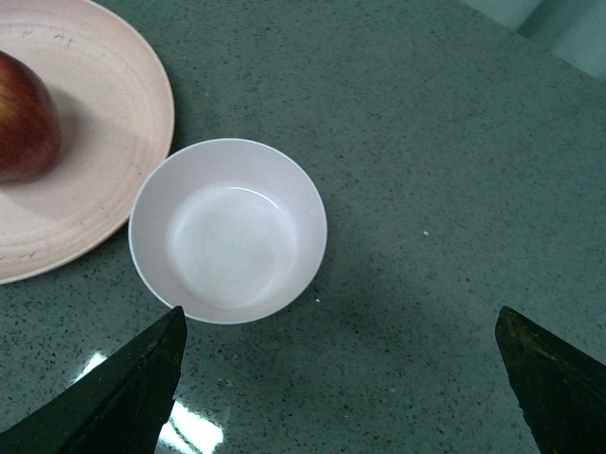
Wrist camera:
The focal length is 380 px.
Suppose the apple moved straight down the image without any sideways drift. Would it end up in the right half of the frame?
[A] no [B] yes
[A]
Swiping the apple away from the gripper: left or right, from the camera's view?
[A] left [B] right
[A]
